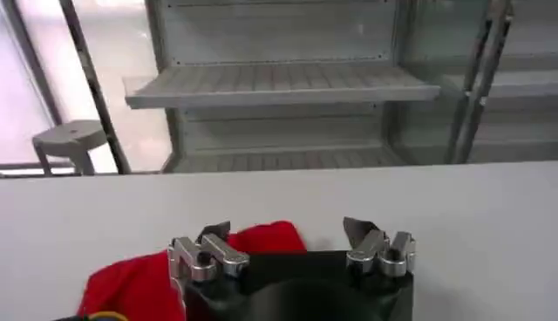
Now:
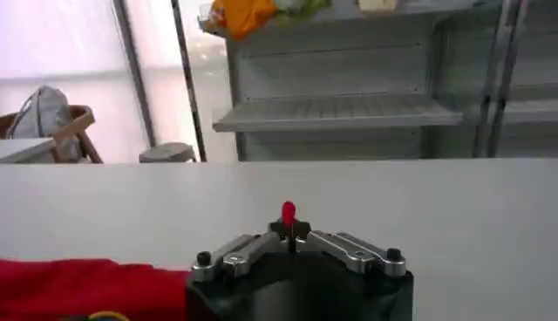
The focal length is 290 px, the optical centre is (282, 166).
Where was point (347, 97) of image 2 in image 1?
[302, 63]
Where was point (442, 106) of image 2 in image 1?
[414, 77]
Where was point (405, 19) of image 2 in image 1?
out of view
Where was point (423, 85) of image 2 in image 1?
[388, 50]
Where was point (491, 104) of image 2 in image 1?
[479, 76]
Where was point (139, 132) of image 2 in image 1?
[36, 104]
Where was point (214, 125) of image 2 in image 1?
[128, 99]
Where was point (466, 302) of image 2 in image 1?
out of view
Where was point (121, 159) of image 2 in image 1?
[14, 140]
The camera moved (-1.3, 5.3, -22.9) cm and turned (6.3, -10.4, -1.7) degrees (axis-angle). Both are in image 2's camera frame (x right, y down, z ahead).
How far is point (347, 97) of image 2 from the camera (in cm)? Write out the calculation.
In image 1: (302, 63)
Lens distortion: small
Corrected for the turn = (302, 63) rotated by (-6.3, 10.4, 1.7) degrees = (357, 97)
Shift in x = 357 - 347 = 10 px
Pixels from centre = 357 - 282 = 75 px
Depth = (focal length · move right - pixels from centre · move ahead) / shift = (290 · (-1.3) - 75 · (-22.9)) / 10 = (-377 - (-1717.5)) / 10 = 1340.5 / 10 = 134.1 cm
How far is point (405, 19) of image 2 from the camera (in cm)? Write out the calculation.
In image 1: out of view, so can't triangulate
Estimated depth ≈ 120.0 cm
